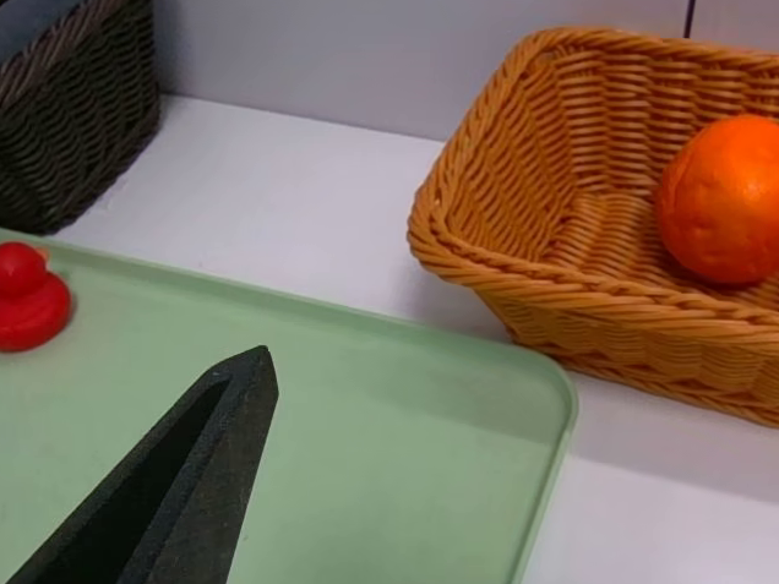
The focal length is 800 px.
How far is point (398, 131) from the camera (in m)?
0.51
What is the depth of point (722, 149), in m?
0.35
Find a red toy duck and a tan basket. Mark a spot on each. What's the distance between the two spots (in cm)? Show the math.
Red toy duck: at (21, 310), depth ≈ 37.9 cm
Tan basket: at (533, 224), depth ≈ 40.6 cm
Difference in the image plane ≈ 25.1 cm
Depth difference = 40.6 − 37.9 = 2.7 cm
Distance = √(difference in the image plane² + depth difference²) = √(25.1² + 2.7²) = 25.2 cm
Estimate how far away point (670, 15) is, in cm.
39.9
